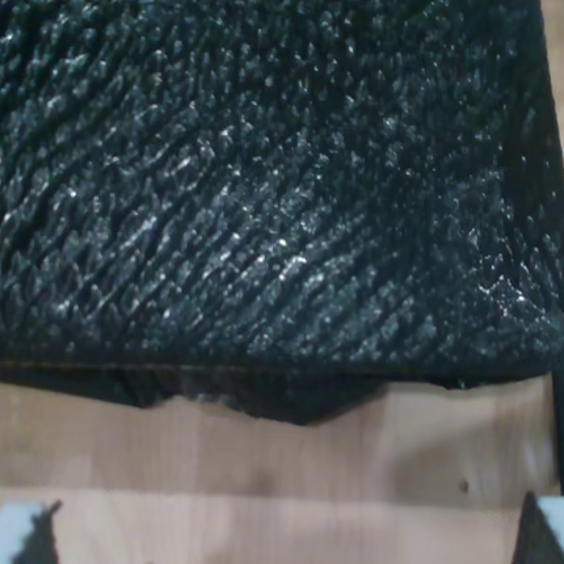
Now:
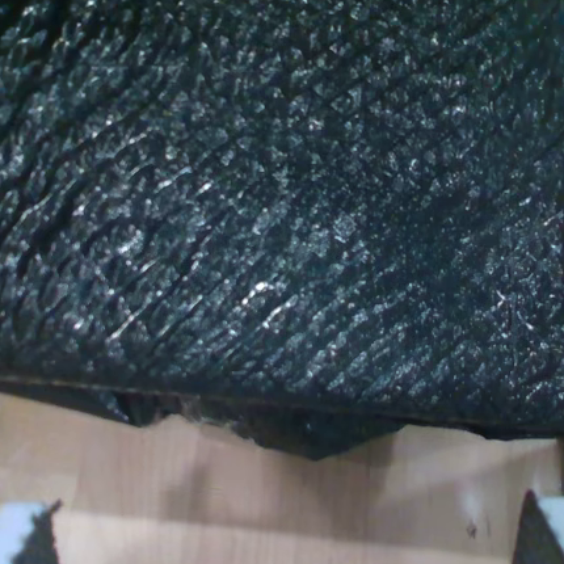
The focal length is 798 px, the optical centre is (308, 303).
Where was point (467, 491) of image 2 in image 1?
[457, 449]
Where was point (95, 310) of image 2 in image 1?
[71, 296]
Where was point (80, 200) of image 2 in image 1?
[54, 200]
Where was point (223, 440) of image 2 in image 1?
[222, 415]
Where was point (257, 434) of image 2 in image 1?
[247, 406]
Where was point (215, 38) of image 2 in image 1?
[171, 45]
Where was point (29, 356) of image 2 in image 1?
[18, 341]
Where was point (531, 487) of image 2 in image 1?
[521, 440]
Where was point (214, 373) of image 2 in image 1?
[182, 344]
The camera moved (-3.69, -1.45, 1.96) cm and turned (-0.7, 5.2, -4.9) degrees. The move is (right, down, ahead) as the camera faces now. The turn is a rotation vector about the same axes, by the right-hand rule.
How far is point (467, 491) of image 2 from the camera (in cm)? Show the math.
Same point in image 1: (457, 449)
Lens distortion: small
With the camera's turn undone = (457, 449) rotated by (0.7, -5.2, 4.9) degrees = (371, 446)
Disparity in x = 371 - 467 = -96 px
Pixels from centre = 371 - 308 = 63 px
Depth = (focal length * move right - pixels from centre * move ahead) / disparity = (798 * (-3.69) - 63 * 1.96) / (-96) = (-2944.62 - 123.48) / (-96) = -3068.1 / (-96) = 32.0 cm
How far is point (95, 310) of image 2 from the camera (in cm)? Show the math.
Same point in image 1: (71, 296)
Lens distortion: small
With the camera's turn undone = (71, 296) rotated by (0.7, -5.2, 4.9) degrees = (-8, 262)
Disparity in x = -8 - 95 = -103 px
Pixels from centre = -8 - 308 = -316 px
Depth = (focal length * move right - pixels from centre * move ahead) / disparity = (798 * (-3.69) - (-316) * 1.96) / (-103) = (-2944.62 - (-619.36)) / (-103) = -2325.26 / (-103) = 22.6 cm
